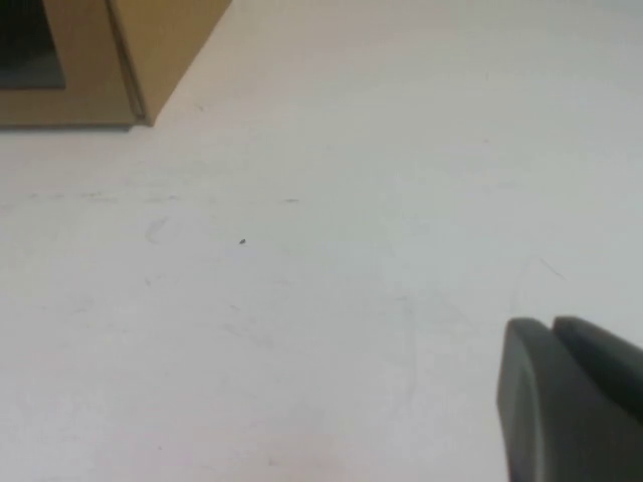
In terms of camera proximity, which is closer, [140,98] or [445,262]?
[445,262]

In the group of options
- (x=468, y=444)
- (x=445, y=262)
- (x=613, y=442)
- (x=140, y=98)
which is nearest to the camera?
(x=613, y=442)

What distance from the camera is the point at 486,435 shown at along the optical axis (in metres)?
0.247

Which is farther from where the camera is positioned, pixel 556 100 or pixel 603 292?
pixel 556 100

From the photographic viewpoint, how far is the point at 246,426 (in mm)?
256

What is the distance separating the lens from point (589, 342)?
3.92 inches

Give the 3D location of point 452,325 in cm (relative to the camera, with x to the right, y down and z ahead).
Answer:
(6.7, 3.8, 29.3)

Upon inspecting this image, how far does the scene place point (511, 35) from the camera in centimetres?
57.1

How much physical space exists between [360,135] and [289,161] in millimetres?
60

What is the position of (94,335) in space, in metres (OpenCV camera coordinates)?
(-0.108, 0.044, 0.301)

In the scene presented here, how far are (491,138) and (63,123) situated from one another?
12.61 inches

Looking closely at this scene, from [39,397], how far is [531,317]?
0.760 feet

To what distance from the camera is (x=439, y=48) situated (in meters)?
0.557

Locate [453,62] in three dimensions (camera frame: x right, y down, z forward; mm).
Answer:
(122, -161, 531)

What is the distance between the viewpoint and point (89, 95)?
0.454 m

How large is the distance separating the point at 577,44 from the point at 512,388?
52.7 cm

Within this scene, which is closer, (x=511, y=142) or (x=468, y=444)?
(x=468, y=444)

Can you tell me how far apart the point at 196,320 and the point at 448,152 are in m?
0.215

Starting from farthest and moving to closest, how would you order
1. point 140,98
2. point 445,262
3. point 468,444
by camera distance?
point 140,98 > point 445,262 > point 468,444

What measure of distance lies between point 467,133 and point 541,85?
10.0 centimetres

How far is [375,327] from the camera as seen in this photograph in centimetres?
29.5

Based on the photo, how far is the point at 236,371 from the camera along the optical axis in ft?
0.916

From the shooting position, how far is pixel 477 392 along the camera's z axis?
26.4 cm
